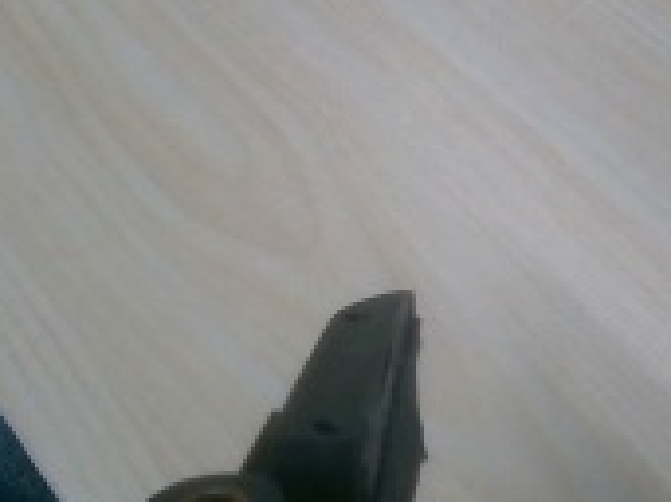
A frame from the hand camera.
Question: Where along the depth axis is the spot at pixel (x=362, y=351), counting from the camera in cm?
Answer: Roughly 9.0 cm

Question: I'm checking: the spot at pixel (x=276, y=182) further than 7.8 cm from the camera? Reply YES or NO.
Answer: YES

Question: Depth of the spot at pixel (x=461, y=225) from the viewer in cm?
Answer: Roughly 15.7 cm

Question: depth from camera for the spot at pixel (x=445, y=480)
In cm, please.
Answer: Roughly 13.5 cm

Question: Please determine how far apart the spot at pixel (x=80, y=456) and the spot at pixel (x=362, y=351) are. In cm, please.
Answer: Roughly 8.5 cm

Question: Tell me the distance from the viewpoint to the spot at pixel (x=166, y=347). In cm, please.
Answer: Roughly 16.2 cm

Question: how far away is the spot at pixel (x=276, y=182) from the spot at pixel (x=166, y=347)
In cm, please.
Answer: Roughly 3.8 cm

